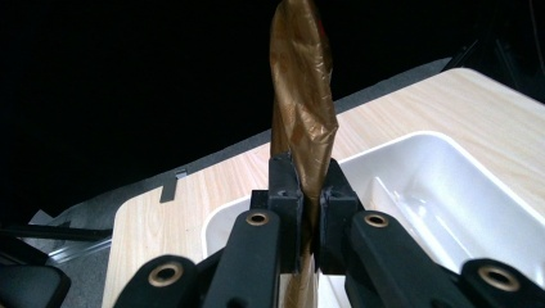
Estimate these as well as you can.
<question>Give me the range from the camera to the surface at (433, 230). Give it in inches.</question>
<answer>approx. 11.2 in</answer>
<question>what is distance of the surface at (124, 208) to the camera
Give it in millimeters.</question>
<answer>approx. 426 mm</answer>
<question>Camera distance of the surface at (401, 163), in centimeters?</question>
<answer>approx. 28.4 cm</answer>
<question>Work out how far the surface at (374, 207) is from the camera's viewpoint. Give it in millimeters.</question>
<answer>approx. 304 mm</answer>
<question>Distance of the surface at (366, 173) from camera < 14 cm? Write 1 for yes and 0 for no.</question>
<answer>0</answer>
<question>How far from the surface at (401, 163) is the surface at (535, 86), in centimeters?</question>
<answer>approx. 137.7 cm</answer>
